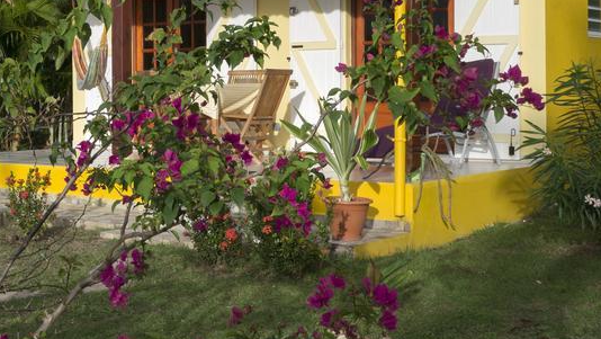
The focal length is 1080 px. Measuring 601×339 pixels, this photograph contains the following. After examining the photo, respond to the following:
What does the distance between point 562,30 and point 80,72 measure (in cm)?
476

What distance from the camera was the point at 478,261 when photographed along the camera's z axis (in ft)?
23.0

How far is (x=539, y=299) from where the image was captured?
6.14 meters

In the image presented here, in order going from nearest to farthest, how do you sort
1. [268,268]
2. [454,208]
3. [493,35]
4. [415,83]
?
[415,83], [268,268], [454,208], [493,35]

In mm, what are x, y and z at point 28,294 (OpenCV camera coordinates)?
(-1602, 741, 6306)

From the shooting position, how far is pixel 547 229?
27.0 feet

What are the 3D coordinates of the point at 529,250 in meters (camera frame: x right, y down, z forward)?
(1.51, 0.53, 7.47)

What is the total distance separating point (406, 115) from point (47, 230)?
5264 millimetres

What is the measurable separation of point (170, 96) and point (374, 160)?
6.31 metres

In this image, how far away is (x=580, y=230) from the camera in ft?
26.7

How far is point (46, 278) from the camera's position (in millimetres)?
6213

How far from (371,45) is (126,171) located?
58.9 inches

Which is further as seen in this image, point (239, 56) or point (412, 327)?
point (412, 327)

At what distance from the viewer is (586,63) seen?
9.66 meters

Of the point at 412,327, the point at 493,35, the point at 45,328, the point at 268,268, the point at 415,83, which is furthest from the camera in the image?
the point at 493,35

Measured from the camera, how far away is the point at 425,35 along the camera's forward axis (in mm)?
3169

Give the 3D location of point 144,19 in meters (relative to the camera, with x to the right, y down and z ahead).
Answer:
(-1.64, -1.58, 11.27)

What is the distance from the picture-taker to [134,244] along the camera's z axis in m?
2.53

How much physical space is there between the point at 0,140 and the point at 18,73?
18 centimetres

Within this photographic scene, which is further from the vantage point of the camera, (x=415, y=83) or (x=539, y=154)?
(x=539, y=154)

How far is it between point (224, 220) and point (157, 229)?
41 centimetres

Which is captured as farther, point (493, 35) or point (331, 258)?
point (493, 35)

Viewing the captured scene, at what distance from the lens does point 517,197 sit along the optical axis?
8819mm
